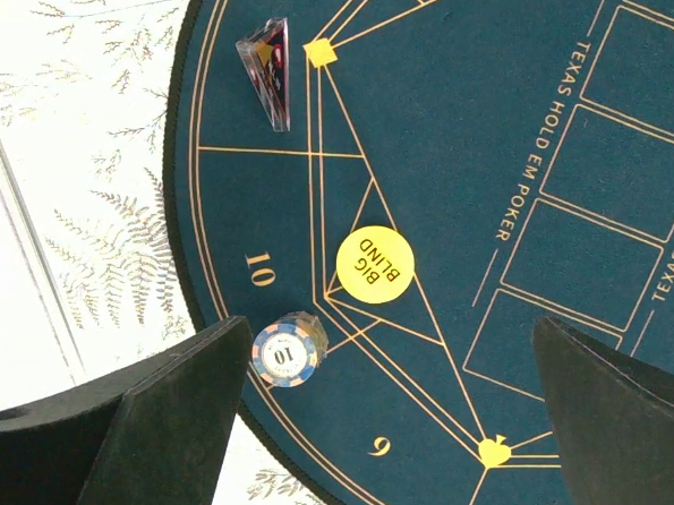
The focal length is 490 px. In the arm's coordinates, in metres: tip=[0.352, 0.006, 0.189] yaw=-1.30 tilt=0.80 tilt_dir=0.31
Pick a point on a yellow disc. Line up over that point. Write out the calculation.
Yellow disc: at (373, 259)
Going straight down, the gripper lands at: (409, 269)
Gap right in the image ~ -0.023 m
Gap up in the image ~ 0.006 m
Image right, in the arm's axes = (cos(yaw), sin(yaw)) = (cos(-1.30), sin(-1.30)) = (0.267, -0.964)
Image up, in the arm's axes = (-sin(yaw), cos(yaw)) = (0.964, 0.267)
Move = gap right * image right + gap up * image up = -0.023 * (0.267, -0.964) + 0.006 * (0.964, 0.267) = (0.000, 0.024) m
New position = tip + move = (0.352, 0.006) + (0.000, 0.024) = (0.352, 0.030) m
Length of the move = sqrt(0.000**2 + 0.024**2) = 0.024 m
Lined up already (within 0.02 m)? 0.024 >= 0.02, so no
